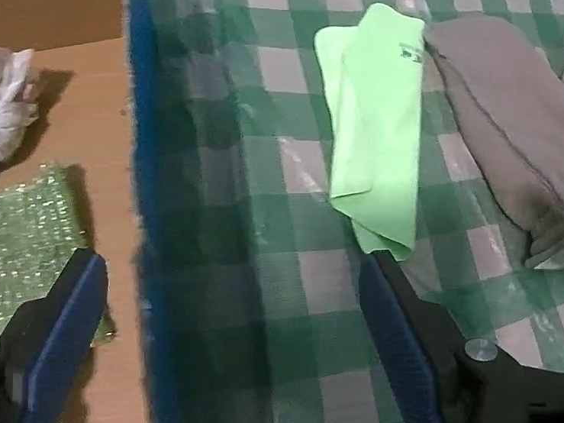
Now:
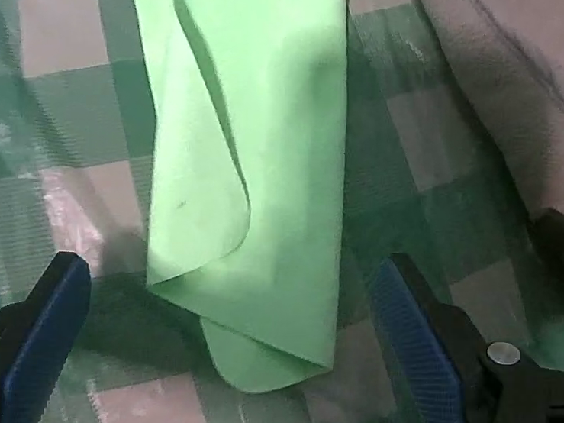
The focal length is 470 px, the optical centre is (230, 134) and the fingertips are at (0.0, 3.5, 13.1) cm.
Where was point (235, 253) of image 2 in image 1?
[368, 192]
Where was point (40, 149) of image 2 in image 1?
[276, 126]
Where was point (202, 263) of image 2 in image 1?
[355, 192]
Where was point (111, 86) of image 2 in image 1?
[310, 105]
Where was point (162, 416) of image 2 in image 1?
[330, 267]
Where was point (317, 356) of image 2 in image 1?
[407, 244]
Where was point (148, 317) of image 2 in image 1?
[327, 215]
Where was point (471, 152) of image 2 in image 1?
[474, 169]
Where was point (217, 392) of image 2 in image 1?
[357, 257]
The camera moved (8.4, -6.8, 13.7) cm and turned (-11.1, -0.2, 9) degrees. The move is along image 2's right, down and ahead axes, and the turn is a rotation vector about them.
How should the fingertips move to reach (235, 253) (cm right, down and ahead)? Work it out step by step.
Match in image 1: (368, 192)
Lens distortion: small
Corrected for the turn = (368, 192) rotated by (11.1, 0.2, -9) degrees = (370, 79)
Parallax in y = 79 − 253 = -174 px
Pixels from centre = 79 − 134 = -55 px
Depth = (focal length × move down − pixels from centre × move ahead) ÷ parallax = (470 × (-6.8) − (-55) × 13.7) ÷ (-174) = (-3196 − (-753.5)) ÷ (-174) = -2442.5 ÷ (-174) = 14.0 cm
Right of the camera = (x − centre x) × depth ÷ focal length = (235 − 230) × 14.0 ÷ 470 = 0.1 cm
Down from the camera = (y − centre y) × depth ÷ focal length = (253 − 134) × 14.0 ÷ 470 = 3.5 cm
Offset = (right, down, depth) − fingertips = (0.1, 3.5, 14.0) − (0.0, 3.5, 13.1) = (0.1, 0.0, 0.9) cm
If I closed now, would that point be between the fingertips? maybe
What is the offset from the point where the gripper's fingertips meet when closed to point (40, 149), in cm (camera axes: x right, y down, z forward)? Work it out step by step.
Match in image 1: (276, 126)
Lens distortion: small
Corrected for the turn = (276, 126) rotated by (11.1, 0.2, -9) degrees = (270, 26)
Parallax in x = 270 − 40 = 230 px
Pixels from centre = 270 − 230 = 40 px
Depth = (focal length × move right − pixels from centre × move ahead) ÷ parallax = (470 × 8.4 − 40 × 13.7) ÷ 230 = (3948 − 548) ÷ 230 = 3400 ÷ 230 = 14.8 cm
Right of the camera ≈ -6.4 cm
Down from the camera ≈ 0.5 cm
Offset = (right, down, depth) − fingertips = (-6.4, 0.5, 14.8) − (0.0, 3.5, 13.1) = (-6.4, -3.0, 1.7) cm
If I closed now, would that point be between the fingertips? no
